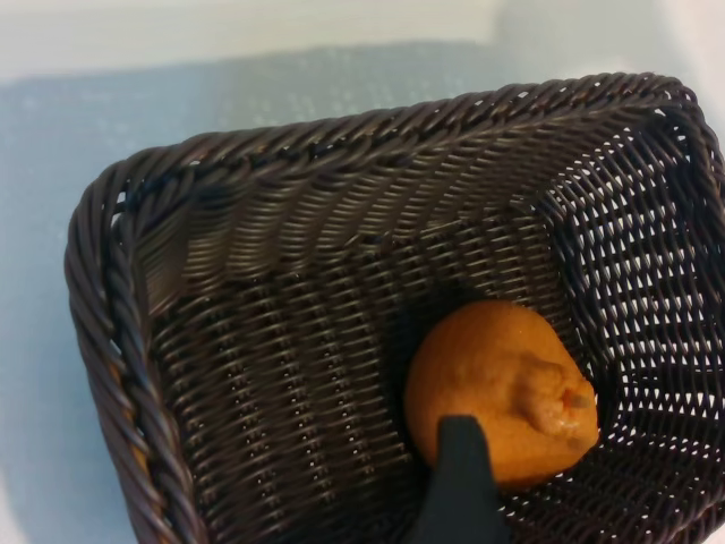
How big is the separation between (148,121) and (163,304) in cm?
5.4

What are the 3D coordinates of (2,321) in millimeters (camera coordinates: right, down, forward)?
(-94, 17, 152)

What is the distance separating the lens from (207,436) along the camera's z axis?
0.161 m

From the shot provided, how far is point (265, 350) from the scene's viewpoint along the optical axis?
6.71 inches

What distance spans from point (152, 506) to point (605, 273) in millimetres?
168

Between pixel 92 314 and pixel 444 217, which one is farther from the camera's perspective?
pixel 444 217

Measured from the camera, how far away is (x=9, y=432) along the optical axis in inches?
5.94

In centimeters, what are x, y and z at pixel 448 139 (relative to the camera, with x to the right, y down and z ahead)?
(1.9, -2.9, 14.5)

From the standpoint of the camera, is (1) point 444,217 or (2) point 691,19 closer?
(1) point 444,217

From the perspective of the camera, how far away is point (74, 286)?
10.8 cm

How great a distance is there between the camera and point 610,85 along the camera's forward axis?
6.37 inches

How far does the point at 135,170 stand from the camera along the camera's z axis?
0.114 meters

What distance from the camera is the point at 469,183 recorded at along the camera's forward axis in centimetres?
18.1

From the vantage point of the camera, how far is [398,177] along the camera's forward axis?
0.157m

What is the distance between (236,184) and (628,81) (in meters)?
0.114

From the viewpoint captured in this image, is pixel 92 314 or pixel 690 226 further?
pixel 690 226

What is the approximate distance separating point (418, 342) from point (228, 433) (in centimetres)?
6.6

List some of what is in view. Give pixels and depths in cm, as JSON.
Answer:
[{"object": "puckered bump", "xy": [548, 392], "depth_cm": 16.5}]
